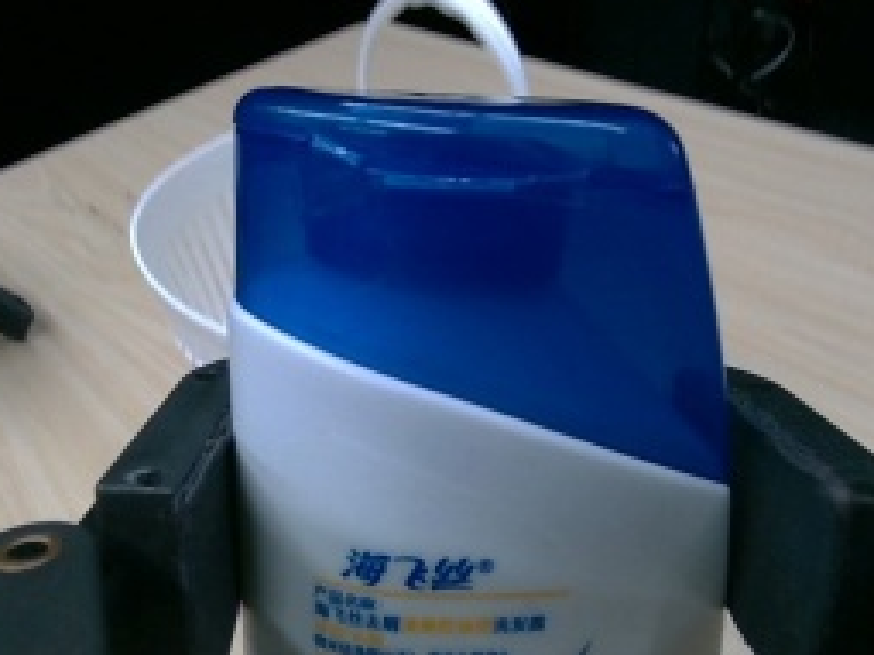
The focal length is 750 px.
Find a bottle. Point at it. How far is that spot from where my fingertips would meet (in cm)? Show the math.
Where the fingertips would meet: pixel (458, 396), depth ≈ 11.2 cm
Bottle: pixel (478, 361), depth ≈ 7.2 cm
Ahead = object depth − fingertip depth = 7.2 − 11.2 = -4.0 cm
Right of the fingertips ≈ -0.1 cm
Down from the fingertips ≈ -0.6 cm
Distance = √(ahead² + right² + down²) = √((-4.0)² + (-0.1)² + (-0.6)²) = 4.0 cm
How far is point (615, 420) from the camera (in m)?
0.075
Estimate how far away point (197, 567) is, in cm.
7.3
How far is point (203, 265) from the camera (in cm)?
28.4
